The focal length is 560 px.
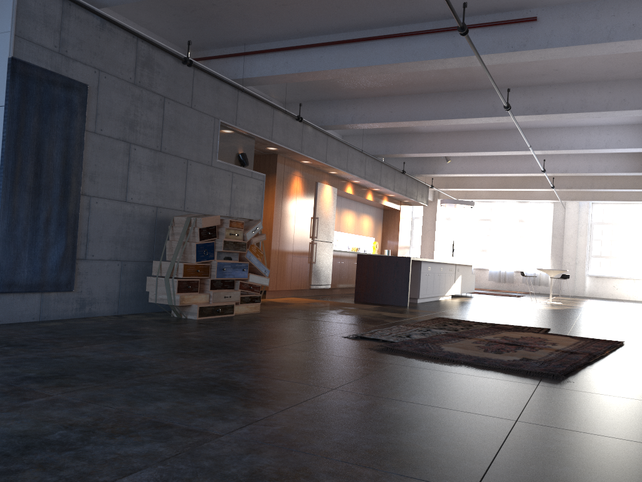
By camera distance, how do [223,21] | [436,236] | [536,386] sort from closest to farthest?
[536,386], [223,21], [436,236]

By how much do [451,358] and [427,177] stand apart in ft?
48.7

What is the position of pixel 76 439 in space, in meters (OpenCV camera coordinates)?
(-1.10, 0.77, 2.29)

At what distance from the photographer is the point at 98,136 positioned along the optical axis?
614cm

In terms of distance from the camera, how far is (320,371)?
3.98m

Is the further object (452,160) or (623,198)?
(623,198)

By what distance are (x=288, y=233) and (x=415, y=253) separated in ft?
49.0

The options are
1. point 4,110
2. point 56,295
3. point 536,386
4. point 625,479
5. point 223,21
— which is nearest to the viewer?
point 625,479

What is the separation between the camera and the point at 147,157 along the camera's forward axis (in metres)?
6.80

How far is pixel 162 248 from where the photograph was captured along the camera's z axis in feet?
23.4

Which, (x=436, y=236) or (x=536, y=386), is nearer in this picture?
(x=536, y=386)

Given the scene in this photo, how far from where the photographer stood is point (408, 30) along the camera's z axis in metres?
7.33

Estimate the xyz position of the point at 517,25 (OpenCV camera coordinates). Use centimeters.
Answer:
(209, -276, 673)

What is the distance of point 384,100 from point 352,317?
15.4 feet

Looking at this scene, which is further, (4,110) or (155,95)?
(155,95)

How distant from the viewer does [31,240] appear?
5.44m

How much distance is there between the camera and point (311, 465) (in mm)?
2166

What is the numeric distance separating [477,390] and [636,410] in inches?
37.7

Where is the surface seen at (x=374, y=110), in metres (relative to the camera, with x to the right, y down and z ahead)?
(0.57, -2.73, 10.62)

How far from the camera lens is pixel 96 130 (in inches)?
241

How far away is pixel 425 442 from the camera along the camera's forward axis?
254 centimetres

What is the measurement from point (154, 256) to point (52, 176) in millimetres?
1704

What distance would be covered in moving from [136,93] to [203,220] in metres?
1.69
